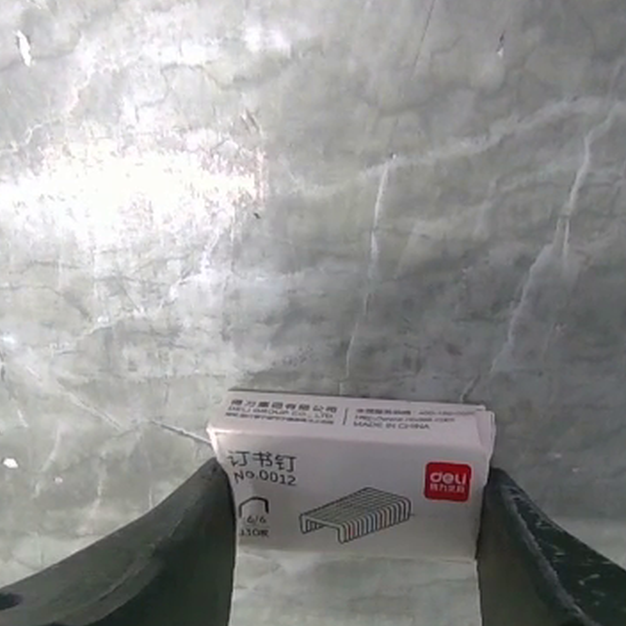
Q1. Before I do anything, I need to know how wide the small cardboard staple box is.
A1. 3.3 centimetres

